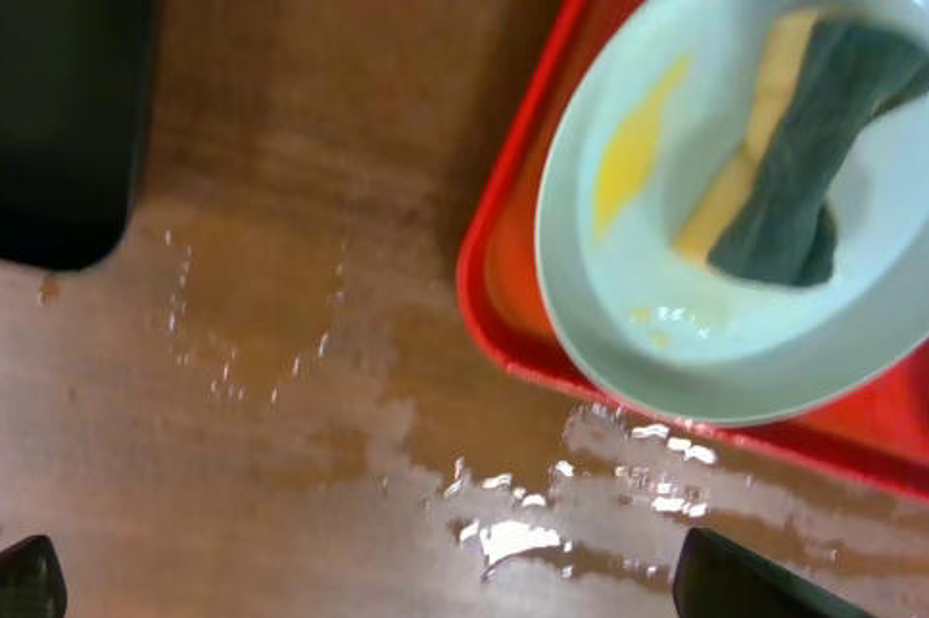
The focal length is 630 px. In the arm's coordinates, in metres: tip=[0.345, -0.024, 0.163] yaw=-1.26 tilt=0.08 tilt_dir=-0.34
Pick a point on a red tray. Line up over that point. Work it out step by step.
Red tray: pixel (513, 273)
Where the gripper would land: (351, 268)
Error right in the picture ~ 0.067 m
Error up in the picture ~ -0.003 m
Picture right, in the arm's axes = (cos(yaw), sin(yaw)) = (cos(-1.26), sin(-1.26)) = (0.306, -0.952)
Picture up, in the arm's axes = (-sin(yaw), cos(yaw)) = (0.952, 0.306)
Move = error right * picture right + error up * picture up = 0.067 * (0.306, -0.952) + (-0.003) * (0.952, 0.306) = (0.018, -0.065) m
Goal = tip + move = (0.345, -0.024) + (0.018, -0.065) = (0.363, -0.089) m
Length of the move = sqrt(0.018**2 + (-0.065)**2) = 0.067 m
Lined up before moving (within 0.02 m)? 0.067 >= 0.02, so no
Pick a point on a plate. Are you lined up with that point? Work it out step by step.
Plate: pixel (718, 329)
Where the gripper would land: (351, 268)
Error right in the picture ~ 0.160 m
Error up in the picture ~ -0.027 m
Picture right, in the arm's axes = (cos(yaw), sin(yaw)) = (cos(-1.26), sin(-1.26)) = (0.306, -0.952)
Picture up, in the arm's axes = (-sin(yaw), cos(yaw)) = (0.952, 0.306)
Move = error right * picture right + error up * picture up = 0.160 * (0.306, -0.952) + (-0.027) * (0.952, 0.306) = (0.023, -0.161) m
Goal = tip + move = (0.345, -0.024) + (0.023, -0.161) = (0.368, -0.185) m
Length of the move = sqrt(0.023**2 + (-0.161)**2) = 0.163 m
Lined up (within 0.02 m)? 0.163 >= 0.02, so no
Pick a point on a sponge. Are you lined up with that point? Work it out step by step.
Sponge: pixel (805, 142)
Where the gripper would land: (351, 268)
Error right in the picture ~ 0.147 m
Error up in the picture ~ 0.053 m
Picture right, in the arm's axes = (cos(yaw), sin(yaw)) = (cos(-1.26), sin(-1.26)) = (0.306, -0.952)
Picture up, in the arm's axes = (-sin(yaw), cos(yaw)) = (0.952, 0.306)
Move = error right * picture right + error up * picture up = 0.147 * (0.306, -0.952) + 0.053 * (0.952, 0.306) = (0.095, -0.124) m
Goal = tip + move = (0.345, -0.024) + (0.095, -0.124) = (0.440, -0.148) m
Length of the move = sqrt(0.095**2 + (-0.124)**2) = 0.156 m
Lined up (within 0.02 m)? 0.156 >= 0.02, so no
